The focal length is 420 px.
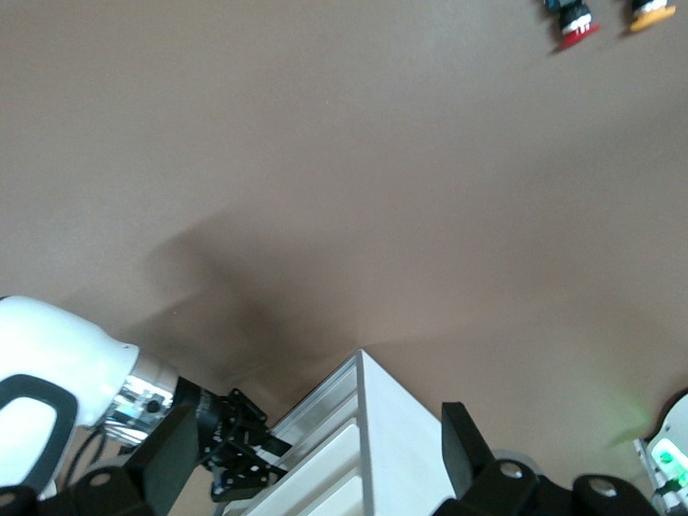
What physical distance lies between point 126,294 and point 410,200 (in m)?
0.391

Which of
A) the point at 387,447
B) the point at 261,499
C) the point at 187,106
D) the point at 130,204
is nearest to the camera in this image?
the point at 387,447

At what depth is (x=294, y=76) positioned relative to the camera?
0.476 metres

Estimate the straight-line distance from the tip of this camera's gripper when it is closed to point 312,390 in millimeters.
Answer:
437

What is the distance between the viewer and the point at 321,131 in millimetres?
493

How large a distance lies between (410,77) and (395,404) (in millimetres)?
384

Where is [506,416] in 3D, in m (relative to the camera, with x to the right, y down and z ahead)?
(0.230, 0.225, 0.594)

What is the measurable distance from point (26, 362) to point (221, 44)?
37.2cm

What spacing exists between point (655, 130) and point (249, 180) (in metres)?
0.487

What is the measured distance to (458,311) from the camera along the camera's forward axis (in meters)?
0.551

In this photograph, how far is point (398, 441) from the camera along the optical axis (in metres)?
0.426

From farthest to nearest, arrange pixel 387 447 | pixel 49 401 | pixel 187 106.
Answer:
pixel 187 106
pixel 387 447
pixel 49 401

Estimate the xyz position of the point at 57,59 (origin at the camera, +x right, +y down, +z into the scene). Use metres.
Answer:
(-0.332, -0.230, 0.473)

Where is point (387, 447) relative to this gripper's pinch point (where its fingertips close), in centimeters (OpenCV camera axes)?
(5.0, 12.0, 23.1)

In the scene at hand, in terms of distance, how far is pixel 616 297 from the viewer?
0.544m

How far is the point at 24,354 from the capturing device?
31.8cm

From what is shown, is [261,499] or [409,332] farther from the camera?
[409,332]

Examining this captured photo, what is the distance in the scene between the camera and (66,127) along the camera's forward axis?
493 mm

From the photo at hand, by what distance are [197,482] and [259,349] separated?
0.248 meters

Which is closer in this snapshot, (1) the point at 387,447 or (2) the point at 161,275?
(1) the point at 387,447

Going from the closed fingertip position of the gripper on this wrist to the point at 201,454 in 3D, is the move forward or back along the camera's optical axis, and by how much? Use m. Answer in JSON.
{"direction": "forward", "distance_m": 0.250}

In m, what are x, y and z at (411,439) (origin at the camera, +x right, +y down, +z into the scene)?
(0.072, 0.199, 0.459)

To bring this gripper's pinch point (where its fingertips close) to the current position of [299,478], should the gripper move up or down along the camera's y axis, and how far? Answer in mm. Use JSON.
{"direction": "down", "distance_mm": 171}

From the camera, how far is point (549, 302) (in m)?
0.547

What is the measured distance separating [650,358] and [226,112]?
64.6cm

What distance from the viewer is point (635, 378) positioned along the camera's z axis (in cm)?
57.7
